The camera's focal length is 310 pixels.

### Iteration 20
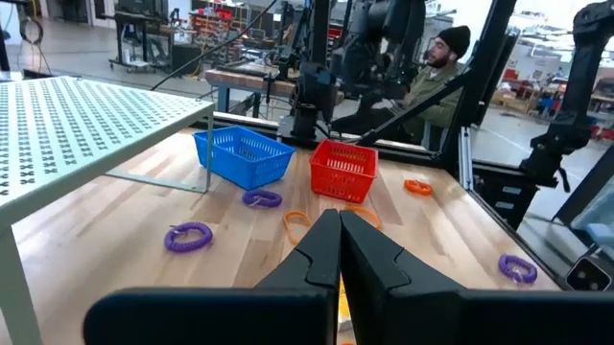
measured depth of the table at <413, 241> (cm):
43.9

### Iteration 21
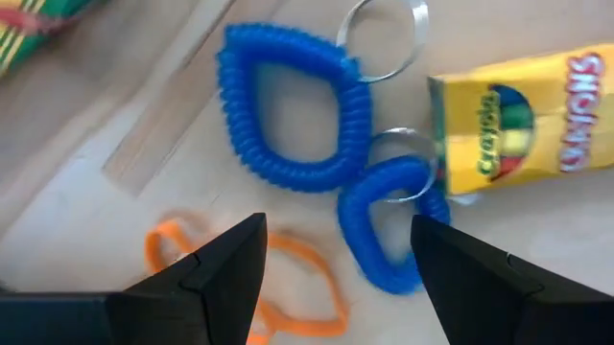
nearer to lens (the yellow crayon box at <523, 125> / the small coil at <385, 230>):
yellow crayon box
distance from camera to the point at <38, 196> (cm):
11.9
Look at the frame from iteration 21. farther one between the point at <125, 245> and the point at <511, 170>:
point at <125, 245>
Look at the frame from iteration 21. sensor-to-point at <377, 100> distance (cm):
10.4
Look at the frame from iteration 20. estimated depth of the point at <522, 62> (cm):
329.8
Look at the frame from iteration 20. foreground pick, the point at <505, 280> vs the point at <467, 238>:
point at <505, 280>
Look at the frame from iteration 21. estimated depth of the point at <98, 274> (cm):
13.5
